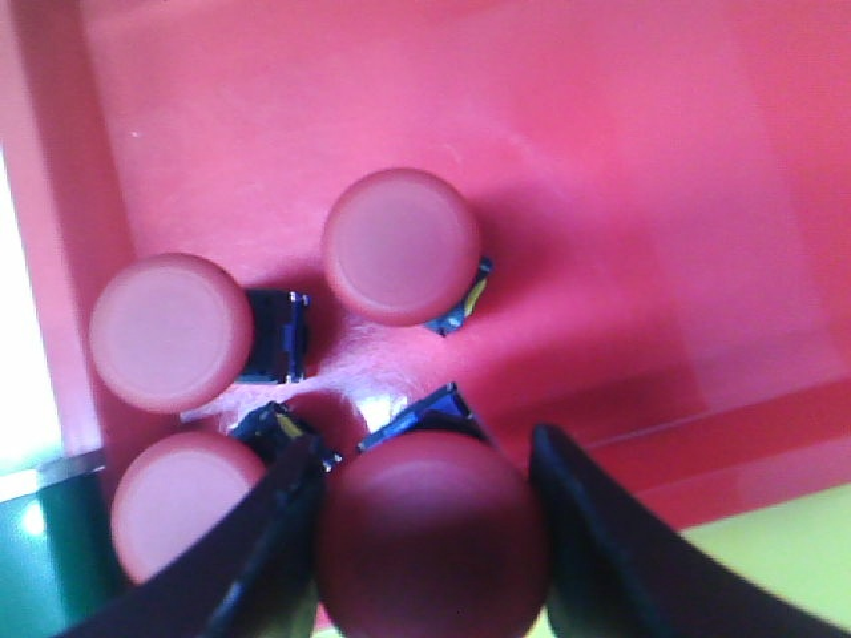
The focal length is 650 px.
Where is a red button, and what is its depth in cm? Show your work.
Pixel: (434, 533)
Edge pixels: (318, 534), (544, 534)
Apparent size = 544 − 318 = 226 px
Physical size ≈ 3.3 cm
Distance = focal length × physical size ÷ apparent size = 650 × 3.3 ÷ 226 = 9.5 cm
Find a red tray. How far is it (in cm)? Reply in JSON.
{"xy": [637, 172], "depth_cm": 23.2}
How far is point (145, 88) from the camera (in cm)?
24.3
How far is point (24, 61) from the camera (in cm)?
21.7
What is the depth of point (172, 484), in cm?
15.3
